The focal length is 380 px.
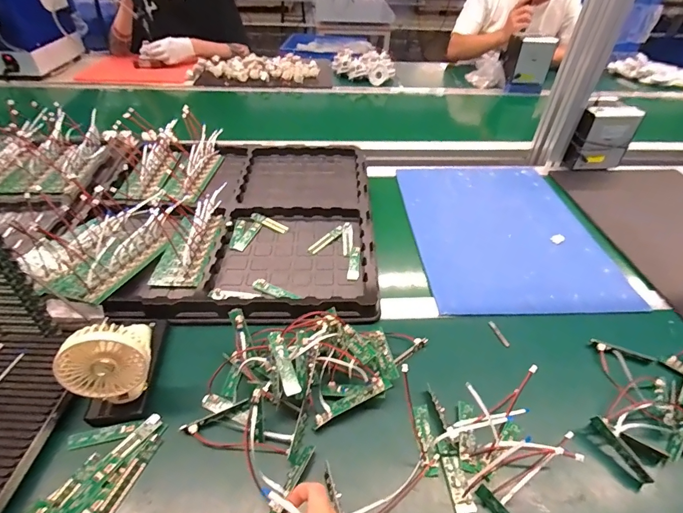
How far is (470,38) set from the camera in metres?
1.606

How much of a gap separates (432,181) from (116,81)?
128.7 centimetres

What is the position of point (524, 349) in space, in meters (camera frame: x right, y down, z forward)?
(0.277, 0.141, 0.564)

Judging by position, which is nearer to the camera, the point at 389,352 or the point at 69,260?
the point at 389,352

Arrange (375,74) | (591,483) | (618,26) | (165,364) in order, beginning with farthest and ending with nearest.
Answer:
(375,74) → (618,26) → (165,364) → (591,483)

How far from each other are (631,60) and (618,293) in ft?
4.740

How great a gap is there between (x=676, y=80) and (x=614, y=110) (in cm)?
100.1

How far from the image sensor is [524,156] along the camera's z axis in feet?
3.585

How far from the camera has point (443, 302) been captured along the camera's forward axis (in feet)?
2.078

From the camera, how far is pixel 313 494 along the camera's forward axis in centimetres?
35.0

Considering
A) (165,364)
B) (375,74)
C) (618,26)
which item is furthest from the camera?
(375,74)

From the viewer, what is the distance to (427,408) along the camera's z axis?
1.615 feet

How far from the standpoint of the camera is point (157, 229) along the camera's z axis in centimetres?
71.1

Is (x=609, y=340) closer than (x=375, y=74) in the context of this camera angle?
Yes

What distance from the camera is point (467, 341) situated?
1.903 feet

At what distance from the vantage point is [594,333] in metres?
0.579

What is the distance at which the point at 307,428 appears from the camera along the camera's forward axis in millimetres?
481

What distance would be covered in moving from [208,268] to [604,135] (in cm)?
94.5

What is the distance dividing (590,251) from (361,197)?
46.2 cm

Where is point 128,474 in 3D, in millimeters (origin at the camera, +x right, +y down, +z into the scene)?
(-239, 245, 432)

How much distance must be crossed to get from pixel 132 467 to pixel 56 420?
11.6cm

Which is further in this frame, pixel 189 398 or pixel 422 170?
pixel 422 170

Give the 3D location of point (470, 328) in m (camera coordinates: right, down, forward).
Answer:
(0.204, 0.113, 0.592)
